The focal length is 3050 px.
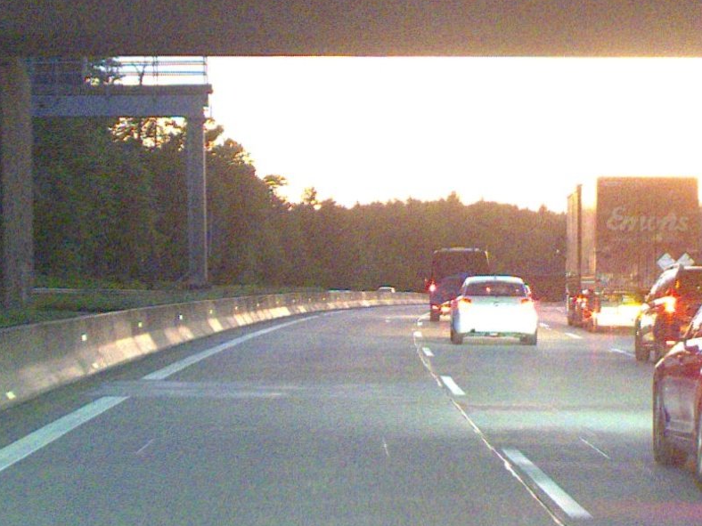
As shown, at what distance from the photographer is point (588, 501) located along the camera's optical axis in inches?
740

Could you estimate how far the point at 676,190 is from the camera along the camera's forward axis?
74913 millimetres

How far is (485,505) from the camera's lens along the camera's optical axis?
1853 cm

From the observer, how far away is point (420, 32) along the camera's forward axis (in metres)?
46.5

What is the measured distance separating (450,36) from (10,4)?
688 cm

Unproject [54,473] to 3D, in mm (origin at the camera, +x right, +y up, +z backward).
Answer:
(-2013, -1426, -20734)

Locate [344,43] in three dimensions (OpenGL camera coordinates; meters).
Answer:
(-0.11, 3.46, -48.38)

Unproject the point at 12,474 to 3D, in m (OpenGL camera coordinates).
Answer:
(-2.29, -1.42, -20.64)

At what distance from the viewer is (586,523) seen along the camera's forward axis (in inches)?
675

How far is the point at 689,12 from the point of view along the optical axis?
148 feet

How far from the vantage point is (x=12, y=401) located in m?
29.8

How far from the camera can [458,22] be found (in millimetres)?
45268

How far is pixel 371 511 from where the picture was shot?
18054mm
